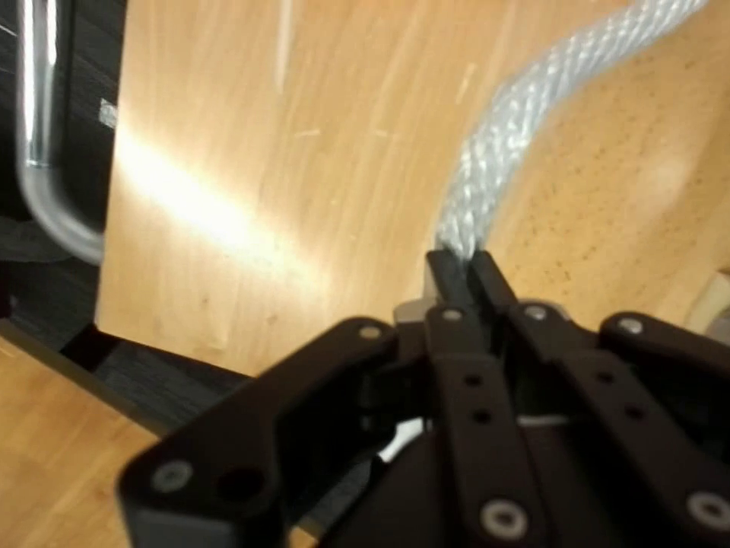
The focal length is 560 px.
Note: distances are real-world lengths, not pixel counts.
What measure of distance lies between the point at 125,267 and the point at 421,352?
10.32 inches

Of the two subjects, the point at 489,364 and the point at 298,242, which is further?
the point at 298,242

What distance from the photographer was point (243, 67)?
283mm

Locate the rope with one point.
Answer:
(503, 145)

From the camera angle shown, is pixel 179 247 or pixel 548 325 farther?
pixel 179 247

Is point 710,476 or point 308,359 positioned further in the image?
point 308,359

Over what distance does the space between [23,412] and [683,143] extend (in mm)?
550

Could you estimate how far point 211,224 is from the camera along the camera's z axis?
1.029ft

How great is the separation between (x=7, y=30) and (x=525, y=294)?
3.697 feet

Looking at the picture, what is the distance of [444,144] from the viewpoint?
0.28 meters

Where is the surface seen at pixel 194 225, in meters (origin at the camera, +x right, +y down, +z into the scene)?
(-0.095, -0.027, 0.315)

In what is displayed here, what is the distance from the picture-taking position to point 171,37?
28.2 centimetres

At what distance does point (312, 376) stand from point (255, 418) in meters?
0.01

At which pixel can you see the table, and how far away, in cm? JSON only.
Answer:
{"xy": [221, 138], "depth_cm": 29.6}

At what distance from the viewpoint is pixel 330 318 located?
1.062 feet

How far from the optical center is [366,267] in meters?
0.31

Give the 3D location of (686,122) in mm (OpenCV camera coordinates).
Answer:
(154, -73, 263)

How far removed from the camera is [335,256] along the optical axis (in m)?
0.31

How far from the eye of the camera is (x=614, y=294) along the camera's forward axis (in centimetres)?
29.8
